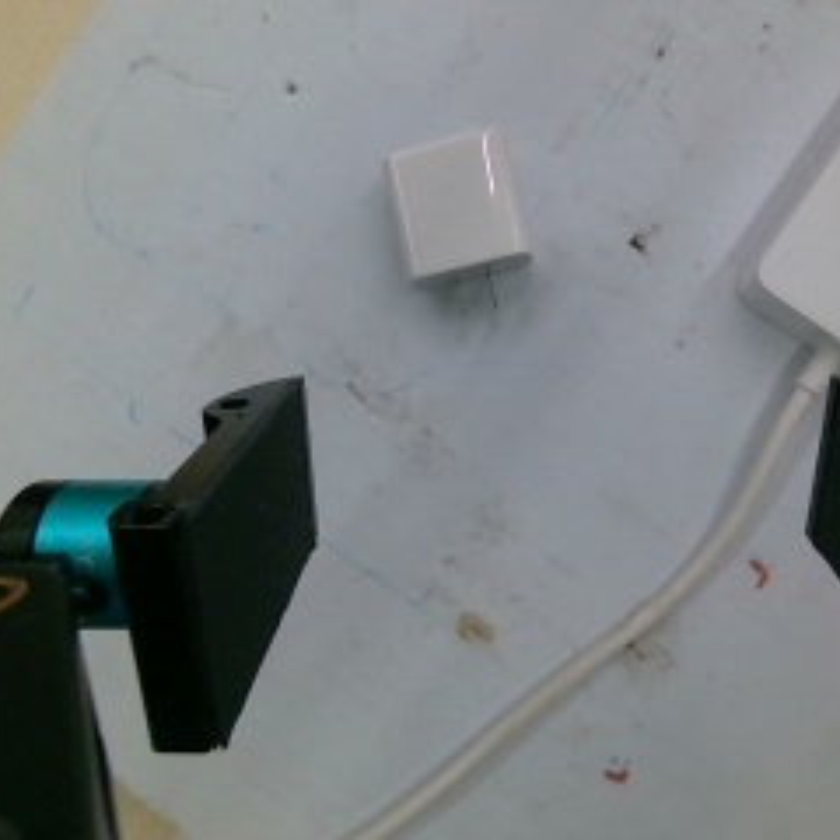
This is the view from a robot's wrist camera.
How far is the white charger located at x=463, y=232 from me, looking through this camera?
About 27.9 centimeters

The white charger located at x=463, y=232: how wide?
About 4.3 centimeters

